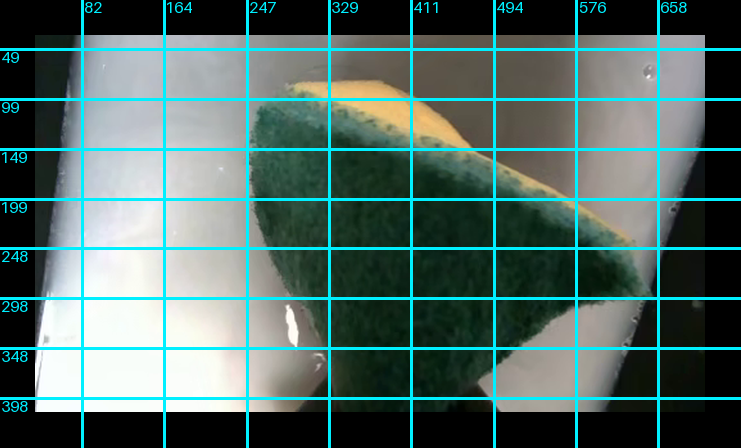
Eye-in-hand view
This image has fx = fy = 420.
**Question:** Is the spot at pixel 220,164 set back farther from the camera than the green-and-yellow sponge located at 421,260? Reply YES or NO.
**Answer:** YES

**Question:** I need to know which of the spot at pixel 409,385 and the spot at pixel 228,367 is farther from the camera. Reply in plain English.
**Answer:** The spot at pixel 228,367.

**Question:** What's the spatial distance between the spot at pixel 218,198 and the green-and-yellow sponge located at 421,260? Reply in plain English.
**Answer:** Roughly 79 millimetres.

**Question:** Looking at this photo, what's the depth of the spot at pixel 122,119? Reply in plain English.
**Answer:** Its depth is about 119 millimetres.

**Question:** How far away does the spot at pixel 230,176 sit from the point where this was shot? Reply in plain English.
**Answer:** Roughly 120 millimetres.

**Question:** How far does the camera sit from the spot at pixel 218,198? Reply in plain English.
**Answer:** 121 millimetres or so.

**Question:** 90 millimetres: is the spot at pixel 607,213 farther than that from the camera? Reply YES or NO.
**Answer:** YES

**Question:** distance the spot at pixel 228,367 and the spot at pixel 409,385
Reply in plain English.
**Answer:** About 83 millimetres apart.

